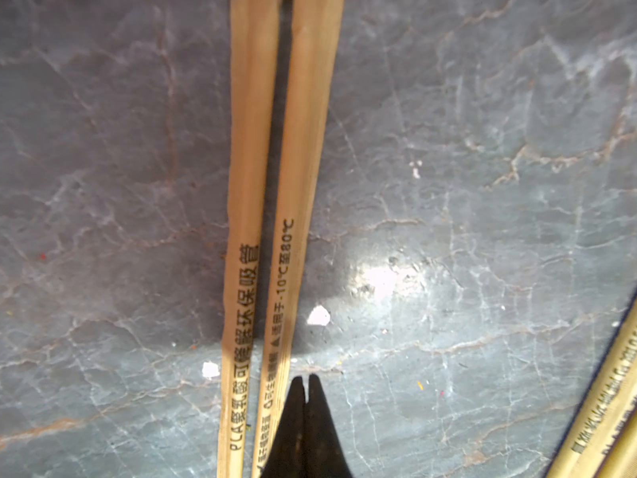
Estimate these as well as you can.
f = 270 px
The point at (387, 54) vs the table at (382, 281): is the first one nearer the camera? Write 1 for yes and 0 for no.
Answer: 1
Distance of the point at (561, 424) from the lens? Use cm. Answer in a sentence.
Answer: In camera coordinates, the point at (561, 424) has a depth of 13.9 centimetres.
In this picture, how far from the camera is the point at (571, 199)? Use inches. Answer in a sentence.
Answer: Looking through the camera, the point at (571, 199) is about 3.8 inches away.
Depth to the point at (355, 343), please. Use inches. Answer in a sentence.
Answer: Looking through the camera, the point at (355, 343) is about 4.3 inches away.
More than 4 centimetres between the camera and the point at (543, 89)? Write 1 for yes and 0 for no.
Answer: 1
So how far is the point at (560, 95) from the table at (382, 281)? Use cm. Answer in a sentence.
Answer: Measured point to point, the point at (560, 95) and the table at (382, 281) are 7.6 centimetres apart.
